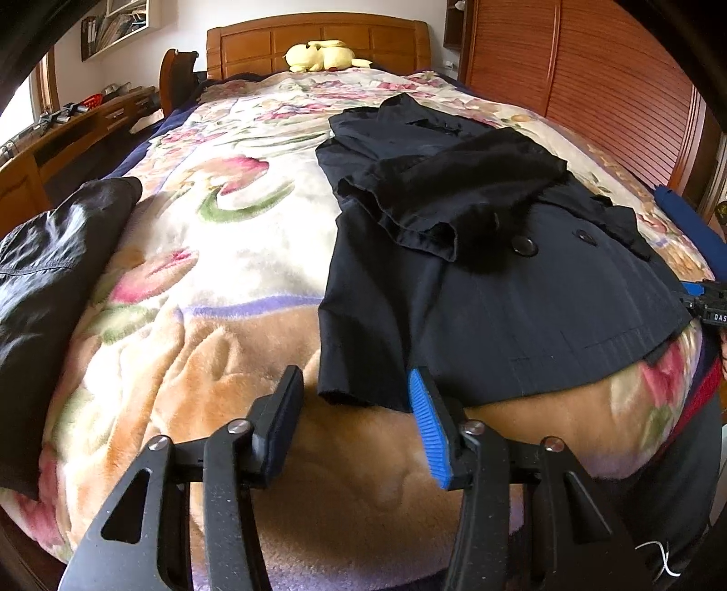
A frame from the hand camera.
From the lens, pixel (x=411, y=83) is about 89.6 centimetres away.
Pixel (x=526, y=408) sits 10.1 centimetres from the camera.
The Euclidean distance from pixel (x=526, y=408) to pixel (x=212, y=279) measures 18.7 centimetres.
